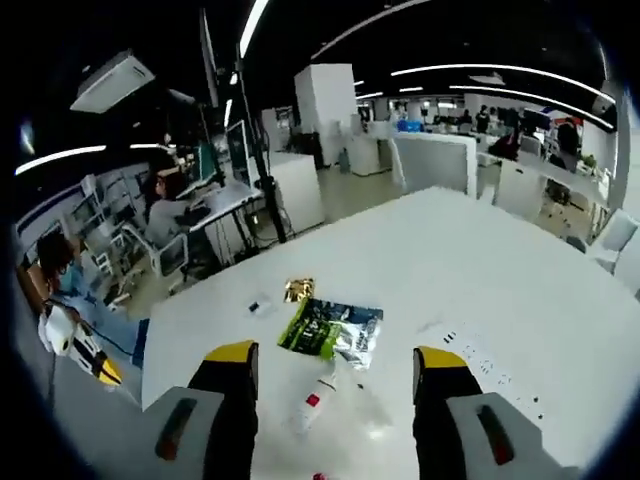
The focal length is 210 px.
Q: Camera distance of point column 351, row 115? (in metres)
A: 3.294 m
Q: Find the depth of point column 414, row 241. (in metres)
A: 0.513 m
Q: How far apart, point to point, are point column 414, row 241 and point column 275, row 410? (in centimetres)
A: 47.7 cm
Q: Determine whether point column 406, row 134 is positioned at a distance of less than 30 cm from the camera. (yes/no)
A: no
